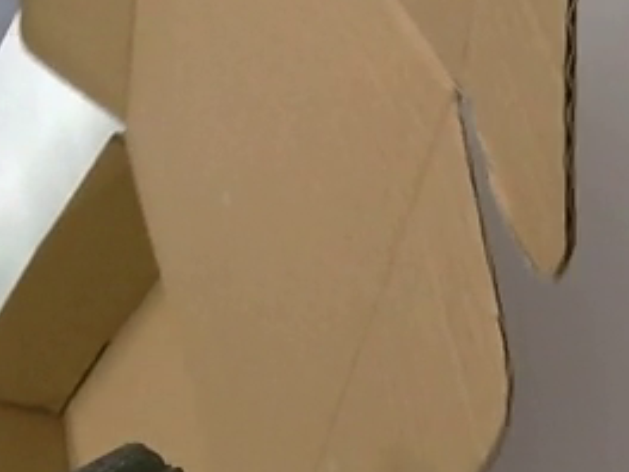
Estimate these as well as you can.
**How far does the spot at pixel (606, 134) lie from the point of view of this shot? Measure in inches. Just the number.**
11.7

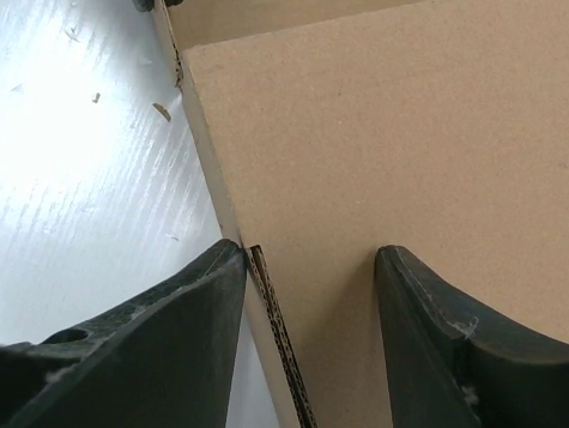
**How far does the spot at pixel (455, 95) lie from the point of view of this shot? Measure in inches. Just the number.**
6.3

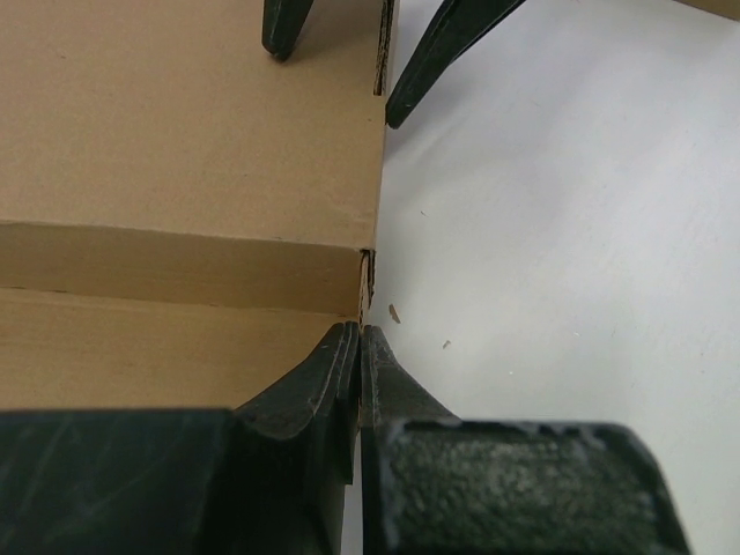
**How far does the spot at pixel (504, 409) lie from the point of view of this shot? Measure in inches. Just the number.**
7.1

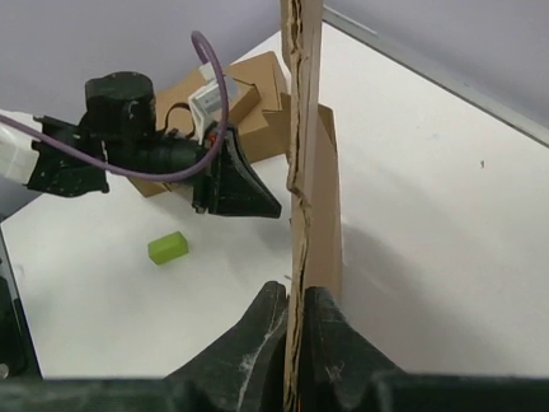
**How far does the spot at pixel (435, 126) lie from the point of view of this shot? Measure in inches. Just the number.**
27.6

